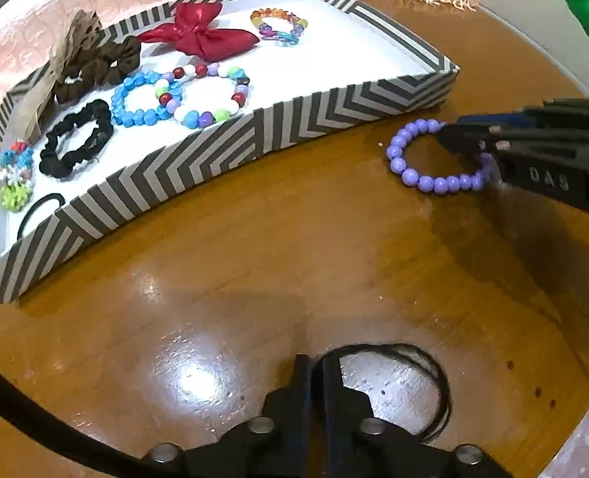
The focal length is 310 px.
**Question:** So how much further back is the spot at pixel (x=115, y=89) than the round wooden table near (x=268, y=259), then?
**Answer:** ~2.0 inches.

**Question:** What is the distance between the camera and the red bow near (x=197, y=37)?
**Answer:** ~8.0 inches.

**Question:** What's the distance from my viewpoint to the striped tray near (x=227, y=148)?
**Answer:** ~5.8 inches.

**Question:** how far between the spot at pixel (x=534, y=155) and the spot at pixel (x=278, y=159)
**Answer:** ~5.0 inches.

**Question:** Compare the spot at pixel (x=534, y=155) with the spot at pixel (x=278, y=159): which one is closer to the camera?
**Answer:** The spot at pixel (x=534, y=155).

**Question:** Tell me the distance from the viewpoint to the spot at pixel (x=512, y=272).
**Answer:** ~5.6 inches.

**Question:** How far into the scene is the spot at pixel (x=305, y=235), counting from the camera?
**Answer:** ~5.8 inches.

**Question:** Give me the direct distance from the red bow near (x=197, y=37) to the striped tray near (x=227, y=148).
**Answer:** ~5.5 inches.

